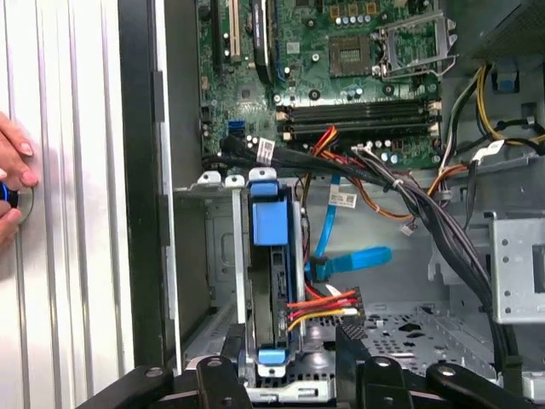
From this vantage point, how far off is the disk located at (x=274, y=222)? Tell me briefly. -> The camera is 211 mm from the disk located at (x=274, y=222).
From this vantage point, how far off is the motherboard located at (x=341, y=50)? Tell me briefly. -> The camera is 345 mm from the motherboard located at (x=341, y=50).
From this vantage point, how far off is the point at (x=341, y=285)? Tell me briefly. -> The camera is 363 mm from the point at (x=341, y=285).
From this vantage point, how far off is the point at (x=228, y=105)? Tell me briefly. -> The camera is 355 mm from the point at (x=228, y=105).
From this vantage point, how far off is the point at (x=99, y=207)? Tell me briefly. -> The camera is 388 mm from the point at (x=99, y=207).
